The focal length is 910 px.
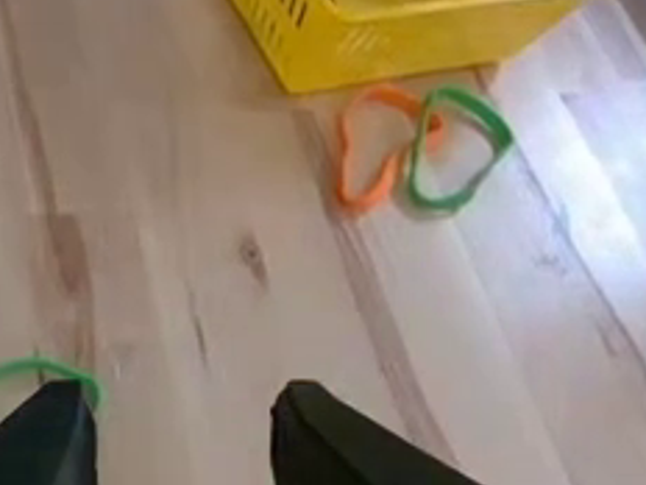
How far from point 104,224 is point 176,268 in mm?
30

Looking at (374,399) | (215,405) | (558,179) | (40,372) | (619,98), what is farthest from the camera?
(619,98)

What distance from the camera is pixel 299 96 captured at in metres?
0.384

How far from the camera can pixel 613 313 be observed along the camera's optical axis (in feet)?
1.274

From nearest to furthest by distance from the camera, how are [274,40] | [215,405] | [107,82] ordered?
[215,405]
[107,82]
[274,40]

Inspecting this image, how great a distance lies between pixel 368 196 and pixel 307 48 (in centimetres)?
6.1

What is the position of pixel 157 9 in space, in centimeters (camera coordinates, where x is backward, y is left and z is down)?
(-37.7, 7.0, -9.8)

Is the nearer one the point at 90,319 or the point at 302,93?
the point at 90,319

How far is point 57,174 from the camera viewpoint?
12.23 inches

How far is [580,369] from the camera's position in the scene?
0.364 meters

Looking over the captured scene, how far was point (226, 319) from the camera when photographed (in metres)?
0.309

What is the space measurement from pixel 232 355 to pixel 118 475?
0.194 ft

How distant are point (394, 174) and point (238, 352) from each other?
0.374ft

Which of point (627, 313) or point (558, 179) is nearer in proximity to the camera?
point (627, 313)

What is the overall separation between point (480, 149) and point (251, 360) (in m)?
0.159

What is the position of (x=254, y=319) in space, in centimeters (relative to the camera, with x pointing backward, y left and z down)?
(-31.4, 2.4, 2.6)

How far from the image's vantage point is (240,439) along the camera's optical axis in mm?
286

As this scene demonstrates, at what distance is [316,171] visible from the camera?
1.193 ft

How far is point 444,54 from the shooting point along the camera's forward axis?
15.95 inches

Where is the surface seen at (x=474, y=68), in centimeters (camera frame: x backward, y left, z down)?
(-44.0, -6.5, -7.9)

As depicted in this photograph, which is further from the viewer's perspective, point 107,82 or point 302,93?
point 302,93

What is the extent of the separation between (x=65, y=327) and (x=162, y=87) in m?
0.117

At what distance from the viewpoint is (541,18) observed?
0.409m
